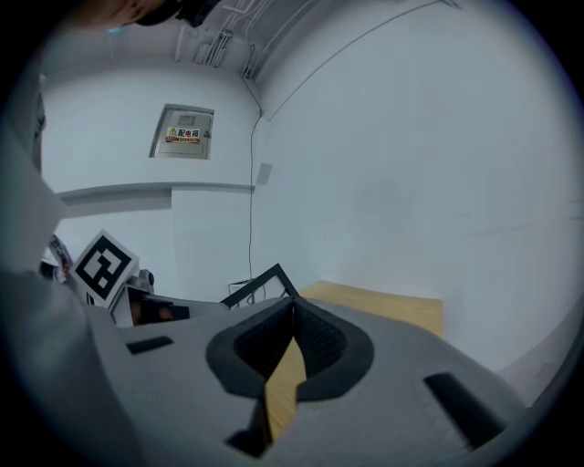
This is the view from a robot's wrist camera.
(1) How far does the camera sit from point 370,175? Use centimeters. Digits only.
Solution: 51.5
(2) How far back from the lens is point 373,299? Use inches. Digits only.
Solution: 18.3
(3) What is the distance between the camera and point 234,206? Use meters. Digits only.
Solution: 1.056
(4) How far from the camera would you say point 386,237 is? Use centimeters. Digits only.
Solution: 48.8
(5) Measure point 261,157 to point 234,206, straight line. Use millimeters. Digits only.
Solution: 466
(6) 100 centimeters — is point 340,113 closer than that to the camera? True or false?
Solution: true
